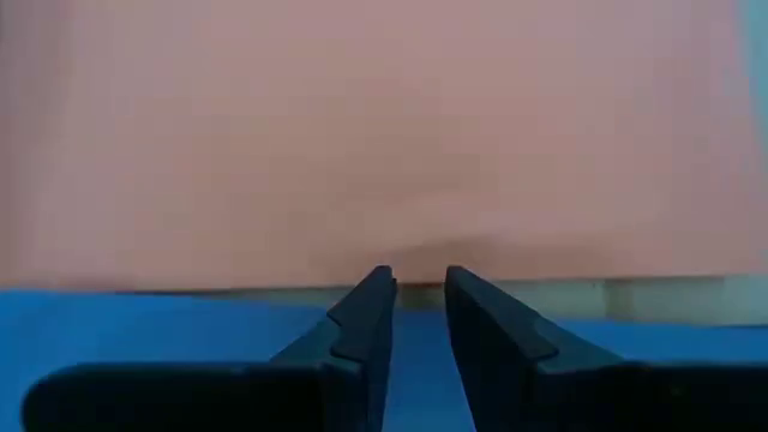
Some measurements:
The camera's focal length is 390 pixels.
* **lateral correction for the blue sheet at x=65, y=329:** Left.
